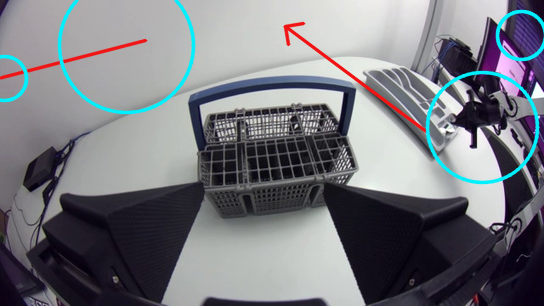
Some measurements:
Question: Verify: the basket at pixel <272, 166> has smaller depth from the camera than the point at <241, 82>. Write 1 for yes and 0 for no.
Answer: 0

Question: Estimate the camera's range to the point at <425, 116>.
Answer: That's 43.6 cm.

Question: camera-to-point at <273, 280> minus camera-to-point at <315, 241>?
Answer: I'd say -4.1 cm.

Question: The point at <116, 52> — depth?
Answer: The camera is 39.7 cm from the point at <116, 52>.

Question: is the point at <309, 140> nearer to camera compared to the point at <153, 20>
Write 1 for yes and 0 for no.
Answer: 1

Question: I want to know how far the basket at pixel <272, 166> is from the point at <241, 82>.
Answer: 12.6 cm or so.

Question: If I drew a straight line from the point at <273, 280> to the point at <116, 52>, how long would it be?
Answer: I get 66.9 cm.

